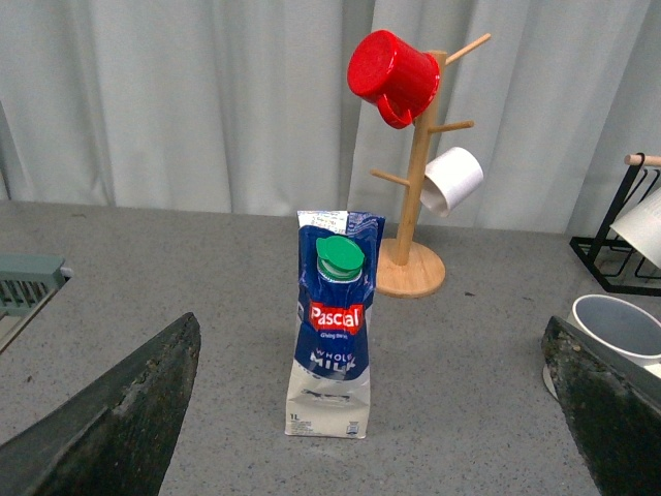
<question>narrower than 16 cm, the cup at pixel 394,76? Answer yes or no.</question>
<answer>Yes.</answer>
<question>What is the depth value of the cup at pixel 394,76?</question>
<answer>Its depth is about 39.1 cm.</answer>
